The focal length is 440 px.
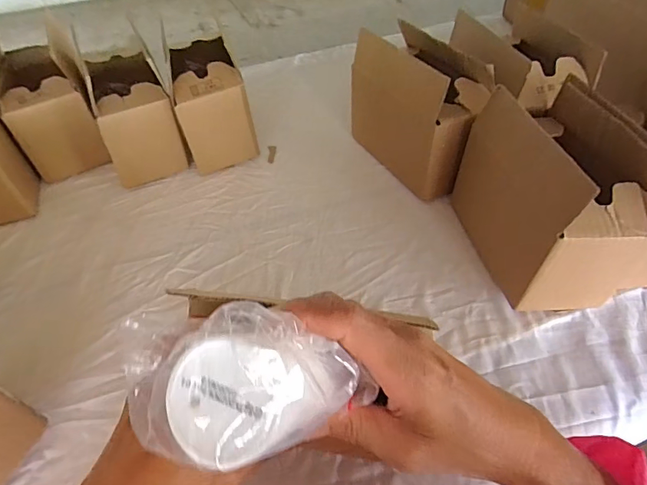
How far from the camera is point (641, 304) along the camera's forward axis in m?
0.468

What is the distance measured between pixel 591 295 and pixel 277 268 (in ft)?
1.088

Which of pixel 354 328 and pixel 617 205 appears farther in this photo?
pixel 617 205

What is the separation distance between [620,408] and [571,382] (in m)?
0.045

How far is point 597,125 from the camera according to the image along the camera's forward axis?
41.7 centimetres

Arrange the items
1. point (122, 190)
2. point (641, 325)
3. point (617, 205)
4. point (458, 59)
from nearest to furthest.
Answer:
point (617, 205) < point (641, 325) < point (458, 59) < point (122, 190)

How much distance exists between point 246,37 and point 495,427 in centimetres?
273.5

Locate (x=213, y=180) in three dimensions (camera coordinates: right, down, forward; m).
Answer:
(-0.154, -0.086, 0.607)

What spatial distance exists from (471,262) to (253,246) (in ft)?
0.842

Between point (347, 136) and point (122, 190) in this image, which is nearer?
point (122, 190)

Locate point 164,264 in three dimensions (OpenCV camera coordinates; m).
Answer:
(-0.189, 0.026, 0.517)

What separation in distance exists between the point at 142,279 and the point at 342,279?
0.754 feet

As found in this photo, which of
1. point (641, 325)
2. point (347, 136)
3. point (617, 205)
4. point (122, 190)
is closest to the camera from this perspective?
point (617, 205)

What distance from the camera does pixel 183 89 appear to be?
54.3 cm

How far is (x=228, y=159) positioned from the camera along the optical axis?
2.045 feet

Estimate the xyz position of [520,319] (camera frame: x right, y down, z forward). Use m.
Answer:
(0.204, 0.080, 0.453)

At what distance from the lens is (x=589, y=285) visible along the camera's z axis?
0.428m

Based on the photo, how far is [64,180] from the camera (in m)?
0.614

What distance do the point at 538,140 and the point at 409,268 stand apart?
0.622 feet

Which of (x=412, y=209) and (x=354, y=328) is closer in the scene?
(x=354, y=328)

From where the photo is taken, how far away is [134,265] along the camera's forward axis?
52.0 cm

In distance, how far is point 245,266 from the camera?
508mm

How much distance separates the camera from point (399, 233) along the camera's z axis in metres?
0.537
